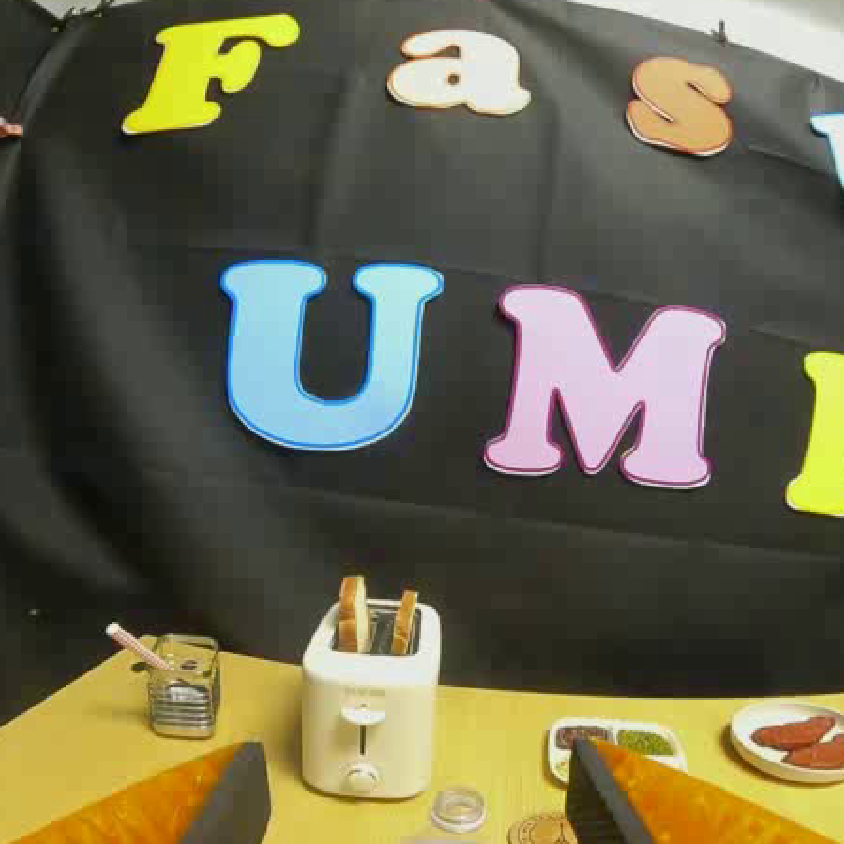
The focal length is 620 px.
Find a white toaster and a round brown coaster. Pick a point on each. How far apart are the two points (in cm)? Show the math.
White toaster: pixel (370, 700), depth ≈ 49.9 cm
Round brown coaster: pixel (549, 839), depth ≈ 47.6 cm
Offset in the image plane ≈ 22.3 cm
Depth offset = 49.9 − 47.6 = 2.3 cm
Straight-line distance = √(offset in the image plane² + depth offset²) = √(22.3² + 2.3²) = 22.4 cm
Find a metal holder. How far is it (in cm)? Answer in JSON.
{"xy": [186, 683], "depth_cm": 58.2}
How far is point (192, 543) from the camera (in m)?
0.84
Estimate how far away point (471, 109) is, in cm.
79.1
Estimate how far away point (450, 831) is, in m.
0.29
